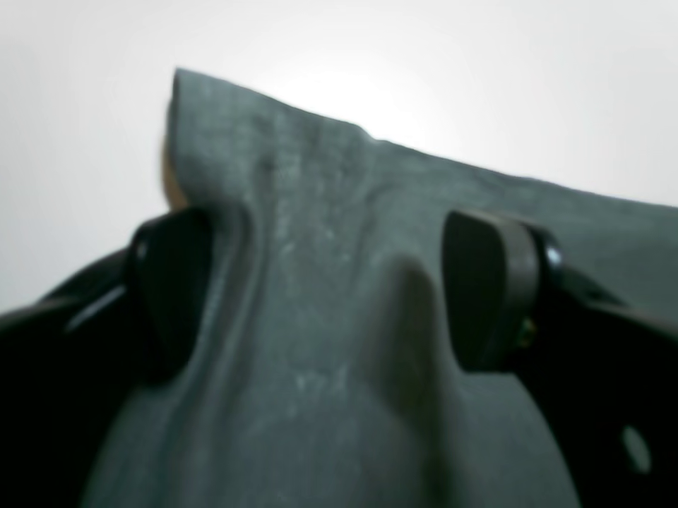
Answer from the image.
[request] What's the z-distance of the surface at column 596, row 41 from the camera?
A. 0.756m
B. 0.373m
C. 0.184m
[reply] C.
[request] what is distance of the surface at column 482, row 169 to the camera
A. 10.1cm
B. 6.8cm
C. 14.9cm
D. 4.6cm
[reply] C.
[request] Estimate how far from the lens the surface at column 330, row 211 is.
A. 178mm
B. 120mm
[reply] B.
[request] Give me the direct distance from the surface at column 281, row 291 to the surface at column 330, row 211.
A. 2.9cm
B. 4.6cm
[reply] A.
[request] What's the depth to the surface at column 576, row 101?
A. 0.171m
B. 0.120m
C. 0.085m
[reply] A.
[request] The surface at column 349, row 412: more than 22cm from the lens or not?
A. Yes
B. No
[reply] B.
